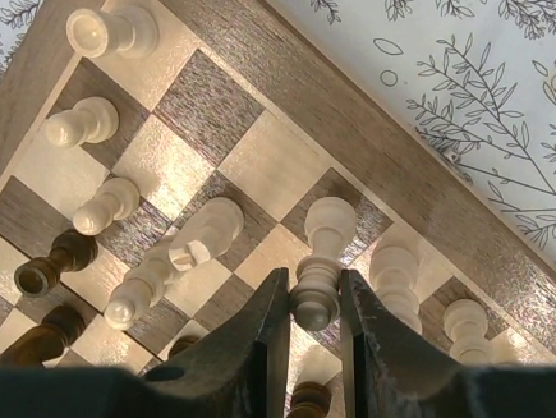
The surface at (124, 166) — depth?
Answer:
Roughly 7.7 in
The surface at (83, 14) — depth?
Answer:
Roughly 5.8 in
The surface at (155, 17) — depth?
Answer:
Roughly 6.8 in
The surface at (285, 27) — depth?
Answer:
Roughly 6.5 in
The surface at (532, 390) — depth?
Answer:
Roughly 1.2 in
The surface at (224, 41) — depth?
Answer:
Roughly 6.7 in
